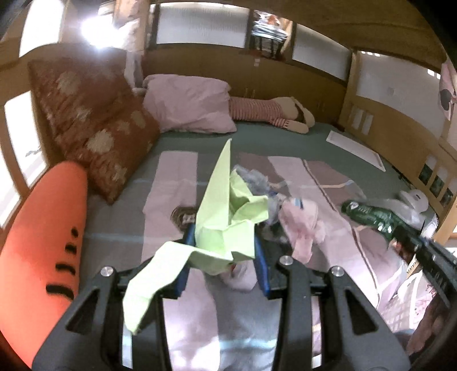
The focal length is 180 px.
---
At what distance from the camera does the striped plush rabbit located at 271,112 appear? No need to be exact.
The camera is 1033 millimetres from the striped plush rabbit located at 271,112.

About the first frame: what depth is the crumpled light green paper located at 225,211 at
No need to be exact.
Roughly 116 millimetres from the viewpoint.

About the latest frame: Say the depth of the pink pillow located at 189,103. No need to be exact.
Around 796 millimetres.

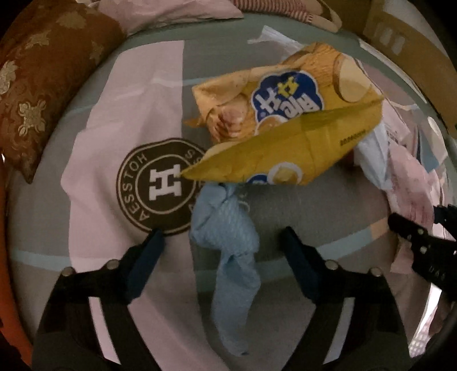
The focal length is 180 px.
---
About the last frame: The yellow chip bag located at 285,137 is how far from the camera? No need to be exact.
75 millimetres from the camera.

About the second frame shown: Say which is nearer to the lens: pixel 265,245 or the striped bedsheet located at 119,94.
Looks like pixel 265,245.

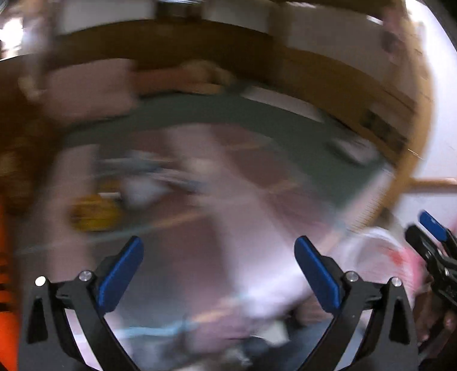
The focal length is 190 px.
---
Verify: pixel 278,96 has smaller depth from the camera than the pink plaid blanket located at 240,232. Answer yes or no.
No.

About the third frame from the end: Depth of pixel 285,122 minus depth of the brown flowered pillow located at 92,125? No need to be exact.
By about 679 millimetres.

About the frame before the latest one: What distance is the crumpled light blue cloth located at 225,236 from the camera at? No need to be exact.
It's about 88 millimetres away.

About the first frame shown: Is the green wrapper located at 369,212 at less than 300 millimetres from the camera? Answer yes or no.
Yes.

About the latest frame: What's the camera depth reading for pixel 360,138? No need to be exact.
Depth: 833 millimetres.

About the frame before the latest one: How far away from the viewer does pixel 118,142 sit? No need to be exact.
Looks like 141 millimetres.

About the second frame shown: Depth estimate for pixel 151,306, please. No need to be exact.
It's 89 millimetres away.

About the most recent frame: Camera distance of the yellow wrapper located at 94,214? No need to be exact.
Estimated at 292 millimetres.

